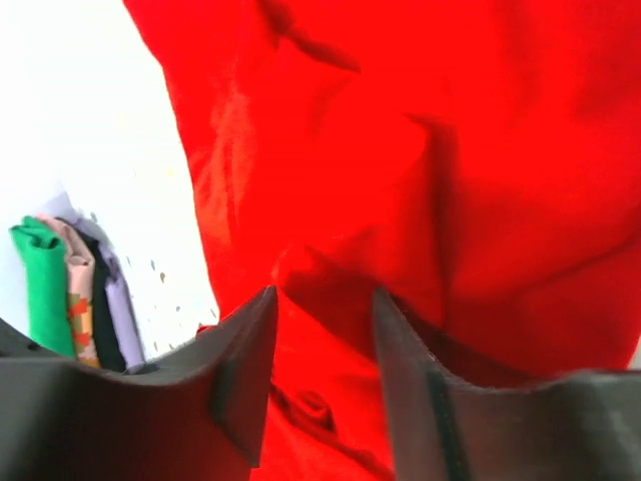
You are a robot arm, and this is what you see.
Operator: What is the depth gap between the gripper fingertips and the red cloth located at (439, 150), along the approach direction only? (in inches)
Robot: 0.4
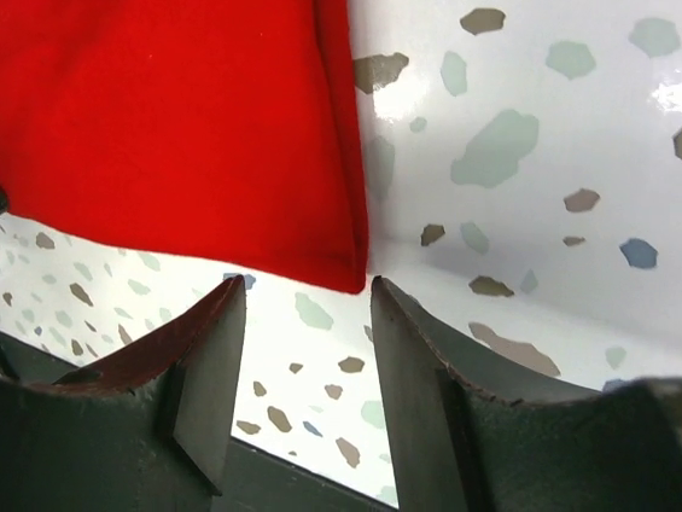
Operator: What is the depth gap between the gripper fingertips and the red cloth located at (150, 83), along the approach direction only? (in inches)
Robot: 2.6
